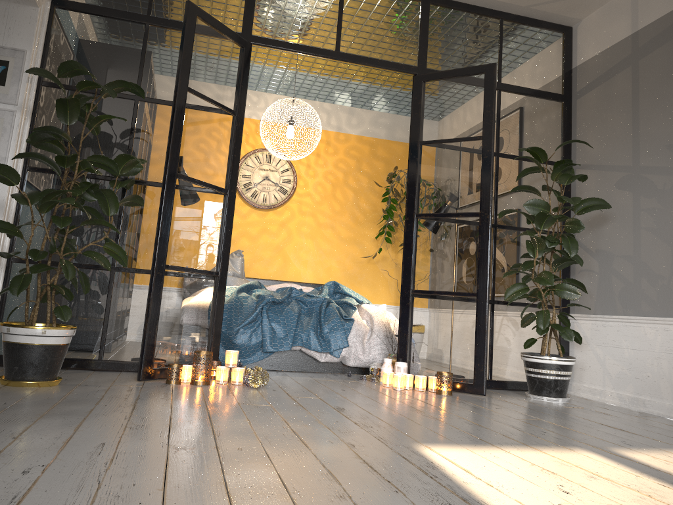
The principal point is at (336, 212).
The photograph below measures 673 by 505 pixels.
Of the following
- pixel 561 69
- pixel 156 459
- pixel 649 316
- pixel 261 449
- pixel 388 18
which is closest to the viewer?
pixel 156 459

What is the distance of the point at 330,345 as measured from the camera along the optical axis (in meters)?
4.35

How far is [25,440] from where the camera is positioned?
184 centimetres

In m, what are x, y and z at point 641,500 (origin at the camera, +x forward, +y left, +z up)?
(1.72, -0.90, -0.85)

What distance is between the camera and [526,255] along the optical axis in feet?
14.0

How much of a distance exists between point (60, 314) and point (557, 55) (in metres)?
4.19

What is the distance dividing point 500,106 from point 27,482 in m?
4.10

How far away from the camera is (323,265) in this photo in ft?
22.3

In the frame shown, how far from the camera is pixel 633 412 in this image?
363 cm

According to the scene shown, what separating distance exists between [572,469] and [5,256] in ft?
9.42

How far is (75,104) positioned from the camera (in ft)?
10.5

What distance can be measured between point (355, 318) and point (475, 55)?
230cm

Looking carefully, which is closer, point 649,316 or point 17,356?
point 17,356

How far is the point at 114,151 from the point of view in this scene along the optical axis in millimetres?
3830

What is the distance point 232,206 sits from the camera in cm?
395

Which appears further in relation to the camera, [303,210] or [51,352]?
[303,210]

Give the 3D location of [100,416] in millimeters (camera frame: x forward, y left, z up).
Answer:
(2298, 931, -805)

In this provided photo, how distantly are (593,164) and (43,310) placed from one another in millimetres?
4006

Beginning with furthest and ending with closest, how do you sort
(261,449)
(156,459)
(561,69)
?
1. (561,69)
2. (261,449)
3. (156,459)

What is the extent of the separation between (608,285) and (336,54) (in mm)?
2585

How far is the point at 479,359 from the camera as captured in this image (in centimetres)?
384

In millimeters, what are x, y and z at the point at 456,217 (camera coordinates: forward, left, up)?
(4112, -848, -32)

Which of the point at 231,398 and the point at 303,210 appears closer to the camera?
the point at 231,398
